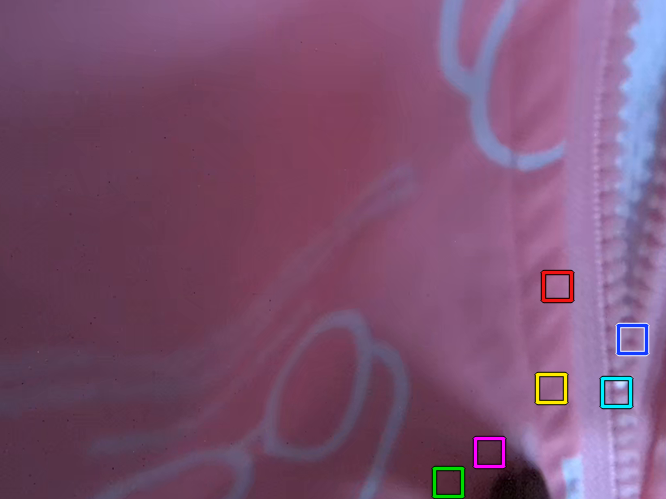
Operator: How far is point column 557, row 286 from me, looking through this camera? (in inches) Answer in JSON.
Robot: {"result_in": 3.5}
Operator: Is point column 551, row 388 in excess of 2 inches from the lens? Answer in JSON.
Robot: {"result": true}
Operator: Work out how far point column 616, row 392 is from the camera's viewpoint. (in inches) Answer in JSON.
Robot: {"result_in": 3.7}
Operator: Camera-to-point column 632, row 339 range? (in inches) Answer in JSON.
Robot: {"result_in": 3.6}
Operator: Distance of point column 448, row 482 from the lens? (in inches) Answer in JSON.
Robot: {"result_in": 3.6}
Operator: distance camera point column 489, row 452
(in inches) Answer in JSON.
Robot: {"result_in": 3.6}
